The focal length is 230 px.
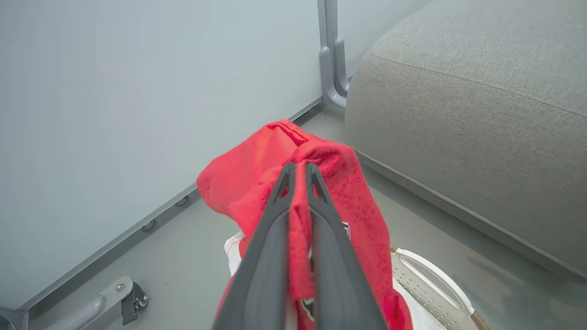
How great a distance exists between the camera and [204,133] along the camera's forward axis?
1.760 ft

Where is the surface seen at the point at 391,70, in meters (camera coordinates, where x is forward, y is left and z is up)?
(0.382, -0.169, 0.151)

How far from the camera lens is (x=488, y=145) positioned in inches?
12.15

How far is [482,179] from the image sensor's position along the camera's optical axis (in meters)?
0.340

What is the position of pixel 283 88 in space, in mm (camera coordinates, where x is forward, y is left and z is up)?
(643, 29, 199)

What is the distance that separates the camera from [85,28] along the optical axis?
1.021 ft

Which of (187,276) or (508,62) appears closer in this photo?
(508,62)

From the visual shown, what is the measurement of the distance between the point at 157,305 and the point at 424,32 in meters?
0.766

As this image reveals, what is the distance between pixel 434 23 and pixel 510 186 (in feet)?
1.006

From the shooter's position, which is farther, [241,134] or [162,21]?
[241,134]

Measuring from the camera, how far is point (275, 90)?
62.5 centimetres

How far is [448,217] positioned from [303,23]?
1.974 feet

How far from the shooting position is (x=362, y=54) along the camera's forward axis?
827 millimetres

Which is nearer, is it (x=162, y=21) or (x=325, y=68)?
(x=162, y=21)

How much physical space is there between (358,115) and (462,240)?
1.165ft

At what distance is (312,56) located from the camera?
65.8 centimetres

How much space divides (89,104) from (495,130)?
2.061 feet

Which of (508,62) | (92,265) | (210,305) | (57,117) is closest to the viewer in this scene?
(508,62)

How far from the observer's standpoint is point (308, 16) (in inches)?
23.02

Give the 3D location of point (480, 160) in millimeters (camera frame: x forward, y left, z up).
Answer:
(326, -282, -5)

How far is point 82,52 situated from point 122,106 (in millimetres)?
99

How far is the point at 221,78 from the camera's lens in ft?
1.645

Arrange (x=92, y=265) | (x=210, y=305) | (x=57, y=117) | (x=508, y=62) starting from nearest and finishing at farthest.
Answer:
(x=508, y=62) → (x=57, y=117) → (x=210, y=305) → (x=92, y=265)
